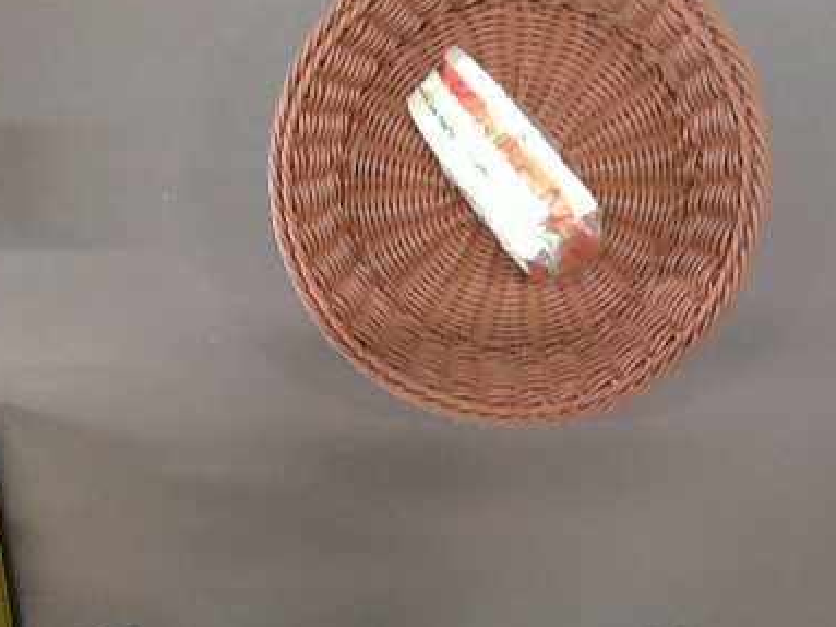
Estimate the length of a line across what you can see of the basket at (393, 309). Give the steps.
Actual size ≈ 29.0 cm
Opposite edges: (269, 169), (767, 169)
Apparent size = 767 - 269 = 498 px
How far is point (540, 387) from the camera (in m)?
0.546
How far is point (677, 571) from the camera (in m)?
0.618
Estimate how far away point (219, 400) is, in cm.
60.0
